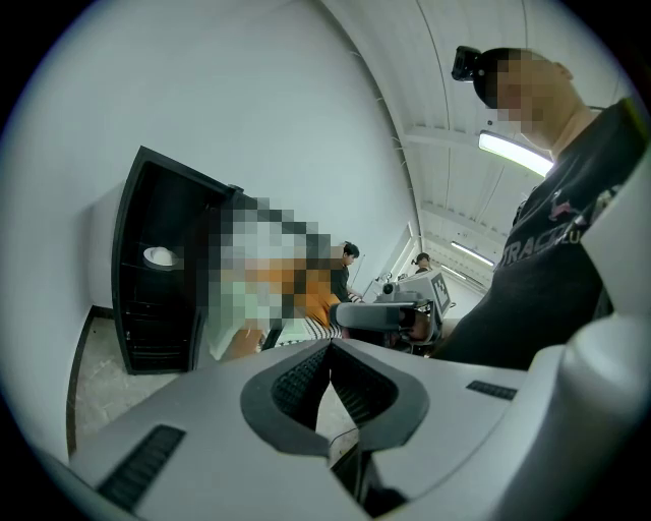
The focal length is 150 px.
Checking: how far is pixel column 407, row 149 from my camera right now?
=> Around 204 cm.
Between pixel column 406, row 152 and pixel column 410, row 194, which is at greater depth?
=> Pixel column 410, row 194.
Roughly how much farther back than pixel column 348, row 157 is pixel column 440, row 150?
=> Around 23 cm.
